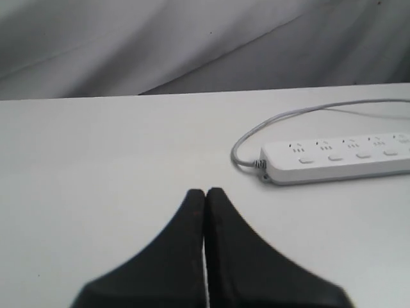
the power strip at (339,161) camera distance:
42.3 cm
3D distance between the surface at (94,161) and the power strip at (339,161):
35.1 cm
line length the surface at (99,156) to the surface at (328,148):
33.7 cm
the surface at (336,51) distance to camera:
102.3 cm
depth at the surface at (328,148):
43.7 cm
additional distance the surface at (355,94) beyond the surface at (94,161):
23.0 cm
